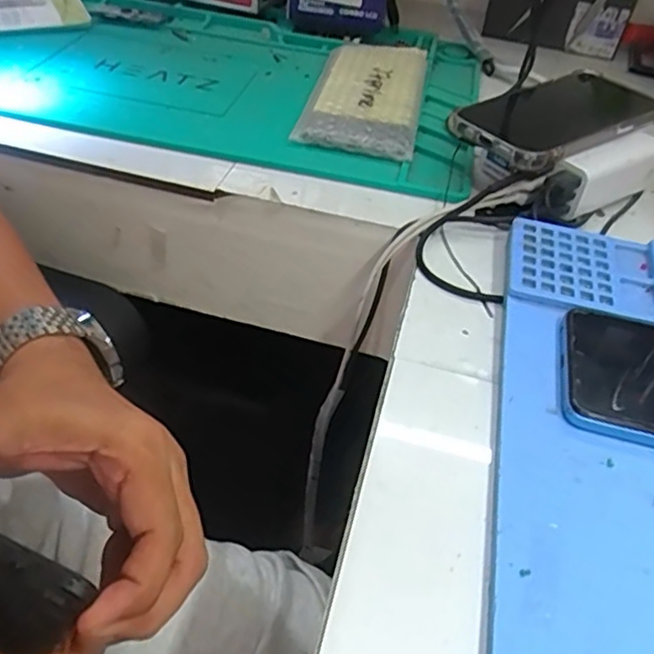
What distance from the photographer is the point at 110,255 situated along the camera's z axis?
476mm

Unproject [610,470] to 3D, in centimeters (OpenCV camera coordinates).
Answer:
(12.2, 6.2, 27.1)

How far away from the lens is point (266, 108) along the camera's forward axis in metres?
0.510

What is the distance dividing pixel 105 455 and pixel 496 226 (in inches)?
10.85

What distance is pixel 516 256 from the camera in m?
0.361

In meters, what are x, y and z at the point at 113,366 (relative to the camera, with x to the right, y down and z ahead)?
(-0.122, 0.022, 0.359)

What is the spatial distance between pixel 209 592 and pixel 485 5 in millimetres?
678

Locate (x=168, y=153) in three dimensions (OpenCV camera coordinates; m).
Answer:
(-0.114, -0.125, 0.451)

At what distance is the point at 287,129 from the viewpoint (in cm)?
47.3

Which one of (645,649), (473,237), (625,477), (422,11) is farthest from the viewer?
(422,11)

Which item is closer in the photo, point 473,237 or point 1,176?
point 473,237

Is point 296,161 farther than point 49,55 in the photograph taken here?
No

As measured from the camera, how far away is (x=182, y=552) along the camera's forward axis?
0.267 meters

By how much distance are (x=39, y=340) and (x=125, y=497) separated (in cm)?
10.6

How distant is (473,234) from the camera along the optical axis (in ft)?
1.324

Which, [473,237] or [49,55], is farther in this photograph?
[49,55]

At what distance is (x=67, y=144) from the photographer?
1.507ft

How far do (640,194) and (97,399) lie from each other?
39.4 centimetres

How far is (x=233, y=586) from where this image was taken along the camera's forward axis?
395mm

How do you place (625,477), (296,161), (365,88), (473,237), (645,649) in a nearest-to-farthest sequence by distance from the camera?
(645,649) < (625,477) < (473,237) < (296,161) < (365,88)

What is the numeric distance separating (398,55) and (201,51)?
18.3cm

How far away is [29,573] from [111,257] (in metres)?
0.288

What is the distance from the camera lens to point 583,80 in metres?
0.723
